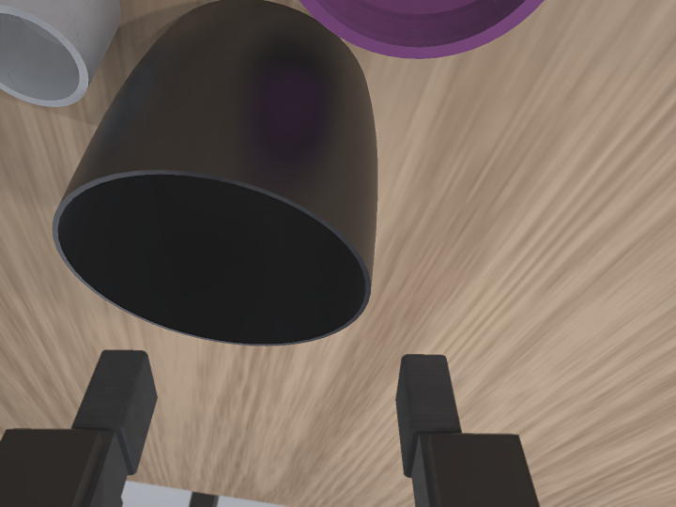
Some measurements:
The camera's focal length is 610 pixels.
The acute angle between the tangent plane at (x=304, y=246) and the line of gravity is 4 deg.
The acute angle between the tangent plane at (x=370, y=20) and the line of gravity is 4 deg.
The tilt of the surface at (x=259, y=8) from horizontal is 77 deg.
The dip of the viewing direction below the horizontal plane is 34 deg.
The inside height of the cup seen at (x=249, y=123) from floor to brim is 0.063 m.
